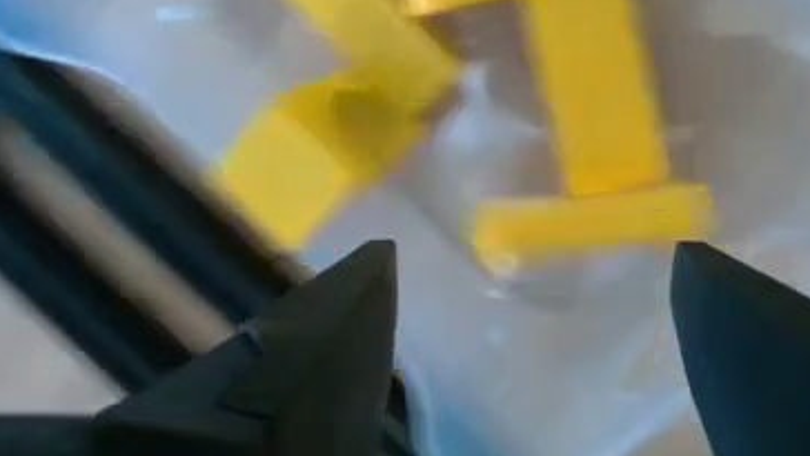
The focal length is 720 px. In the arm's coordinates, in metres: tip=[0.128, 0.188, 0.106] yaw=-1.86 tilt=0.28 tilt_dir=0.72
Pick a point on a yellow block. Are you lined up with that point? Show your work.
Yellow block: at (581, 10)
Going straight down, the gripper lands at: (603, 152)
Offset right in the image ~ -0.008 m
Offset up in the image ~ 0.039 m
Image right, in the arm's axes = (cos(yaw), sin(yaw)) = (cos(-1.86), sin(-1.86)) = (-0.285, -0.958)
Image up, in the arm's axes = (-sin(yaw), cos(yaw)) = (0.958, -0.285)
Move = offset right * image right + offset up * image up = -0.008 * (-0.285, -0.958) + 0.039 * (0.958, -0.285) = (0.040, -0.003) m
New position = tip + move = (0.128, 0.188) + (0.040, -0.003) = (0.168, 0.185) m
Distance to move = sqrt(0.040**2 + (-0.003)**2) = 0.040 m
Lined up (within 0.02 m)? 0.040 >= 0.02, so no
